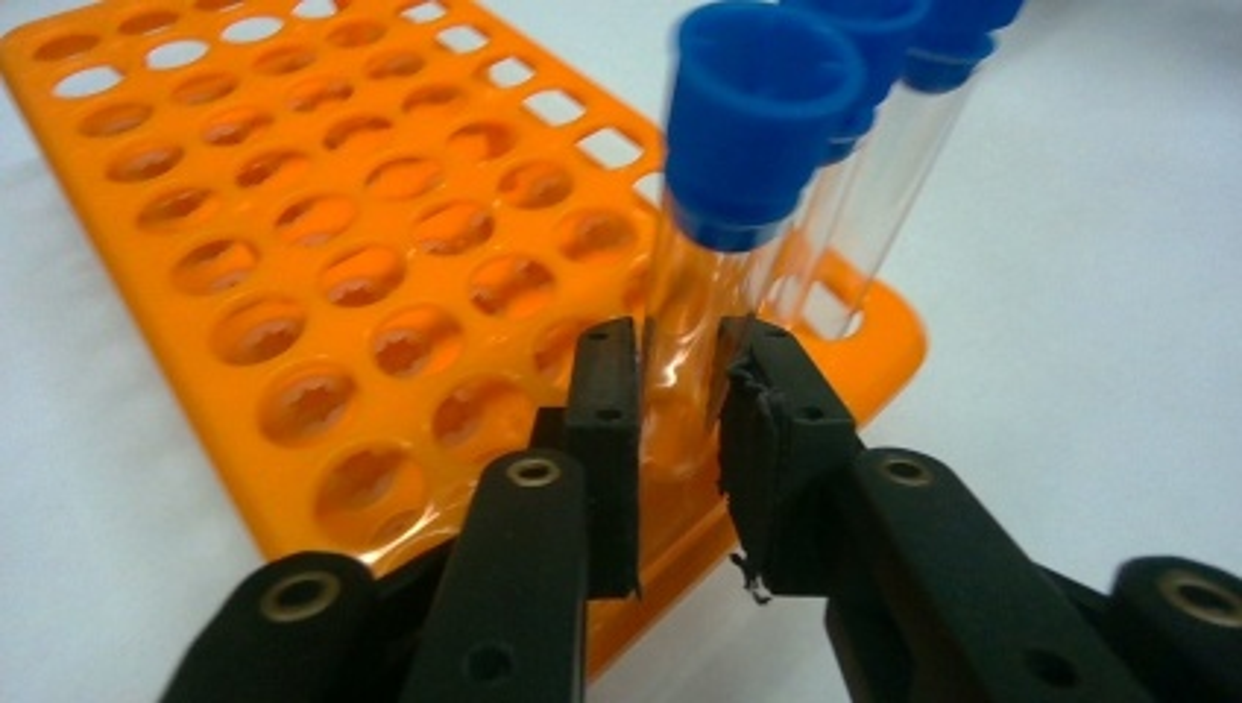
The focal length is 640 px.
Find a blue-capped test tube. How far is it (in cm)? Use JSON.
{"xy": [768, 68], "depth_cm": 5.7}
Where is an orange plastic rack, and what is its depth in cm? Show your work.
Location: (358, 183)
Endpoints: (145, 331), (592, 86)
Apparent size = sqrt((592 - 145)**2 + (331 - 86)**2) = 510 px
Physical size ~ 12.1 cm
Depth = focal length * physical size / apparent size = 640 * 12.1 / 510 = 15.2 cm
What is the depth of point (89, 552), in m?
0.147
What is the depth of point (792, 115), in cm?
5.0
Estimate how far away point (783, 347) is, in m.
0.093
